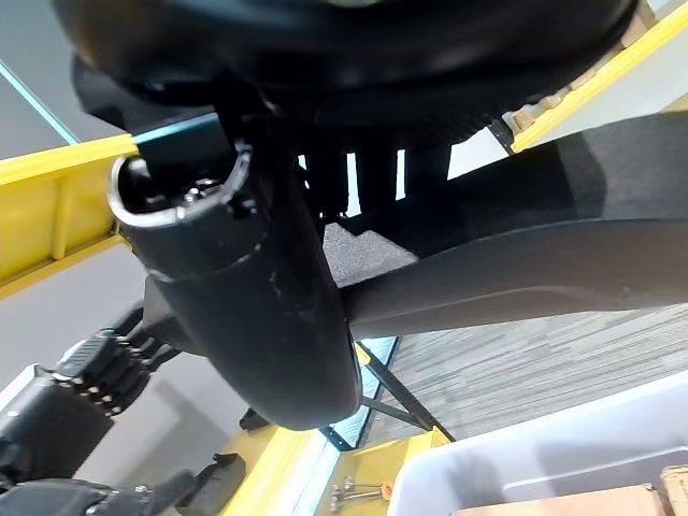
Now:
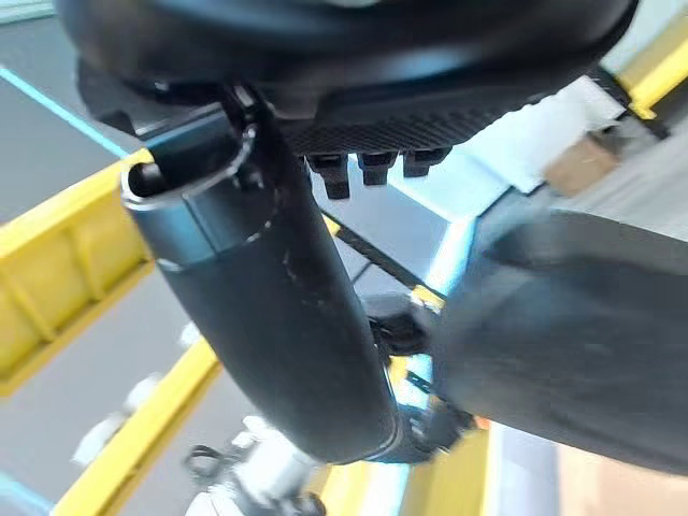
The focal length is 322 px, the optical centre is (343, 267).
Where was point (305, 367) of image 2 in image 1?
on the gripper
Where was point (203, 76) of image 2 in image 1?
on the gripper
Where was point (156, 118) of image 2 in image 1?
on the gripper
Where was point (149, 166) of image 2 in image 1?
on the gripper
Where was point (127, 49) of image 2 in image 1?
on the gripper
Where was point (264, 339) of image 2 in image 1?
on the gripper
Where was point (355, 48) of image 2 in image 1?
on the gripper
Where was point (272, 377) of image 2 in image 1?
on the gripper
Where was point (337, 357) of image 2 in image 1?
on the gripper
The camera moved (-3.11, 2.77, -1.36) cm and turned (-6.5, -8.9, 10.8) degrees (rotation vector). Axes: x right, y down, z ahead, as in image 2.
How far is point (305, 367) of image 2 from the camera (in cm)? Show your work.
Match in image 1: it moves with the camera, so can't triangulate
Depth: about 7.7 cm
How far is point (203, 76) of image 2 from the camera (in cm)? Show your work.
Match in image 1: it moves with the camera, so can't triangulate
Depth: about 5.1 cm
